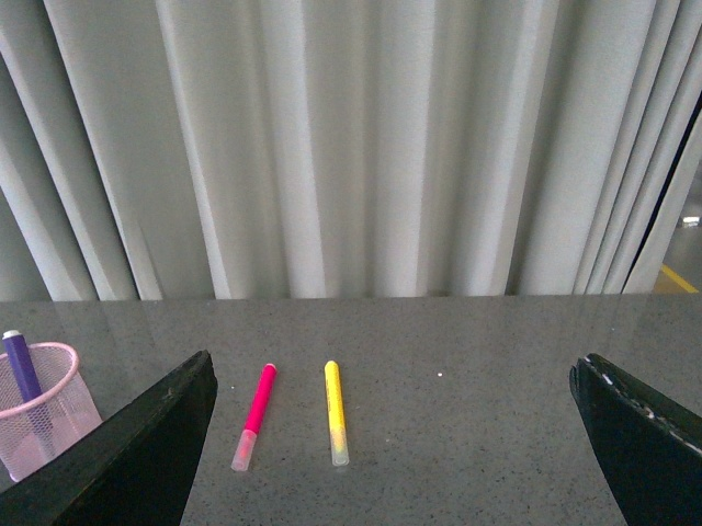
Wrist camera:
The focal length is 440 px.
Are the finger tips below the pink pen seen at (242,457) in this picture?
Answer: No.
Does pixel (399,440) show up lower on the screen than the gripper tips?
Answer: Yes.
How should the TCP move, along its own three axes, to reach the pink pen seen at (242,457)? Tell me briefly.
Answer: It needs 11.0 centimetres left, 28.8 centimetres down and 18.8 centimetres forward.
